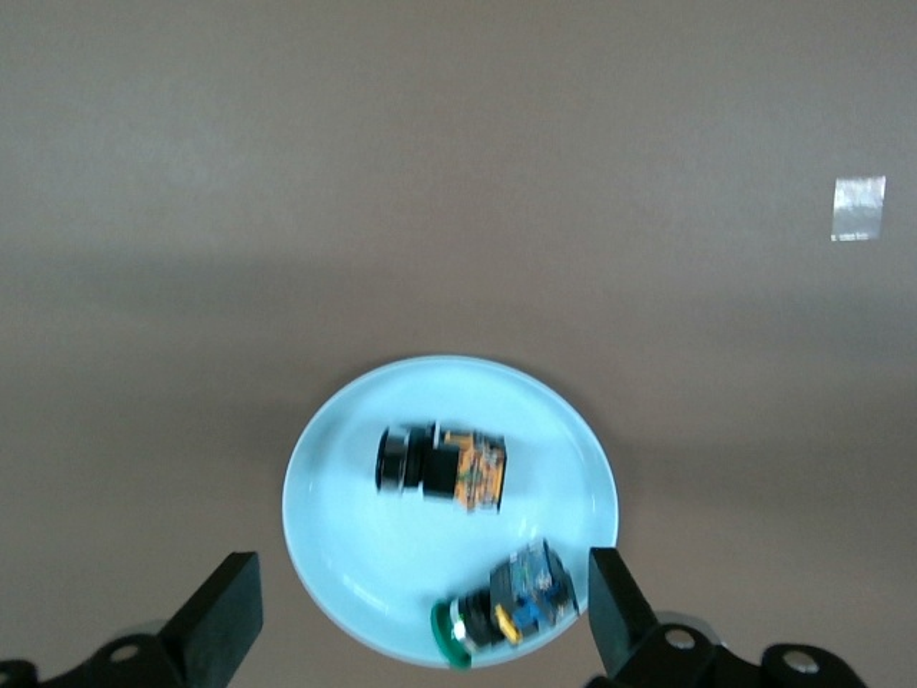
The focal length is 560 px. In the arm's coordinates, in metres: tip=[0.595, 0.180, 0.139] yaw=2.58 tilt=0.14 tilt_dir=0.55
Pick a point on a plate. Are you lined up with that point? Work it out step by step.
Plate: pixel (346, 502)
Going straight down, the gripper lands at: (460, 406)
Error right in the picture ≈ -0.068 m
Error up in the picture ≈ -0.058 m
Picture right, in the arm's axes = (cos(yaw), sin(yaw)) = (cos(2.58), sin(2.58)) = (-0.846, 0.533)
Picture up, in the arm's axes = (-sin(yaw), cos(yaw)) = (-0.533, -0.846)
Move = error right * picture right + error up * picture up = -0.068 * (-0.846, 0.533) + (-0.058) * (-0.533, -0.846) = (0.088, 0.013) m
Target = tip + move = (0.595, 0.180) + (0.088, 0.013) = (0.683, 0.193) m
Length of the move = sqrt(0.088^2 + 0.013^2) = 0.089 m
Lined up (within 0.02 m)? 0.089 >= 0.02, so no
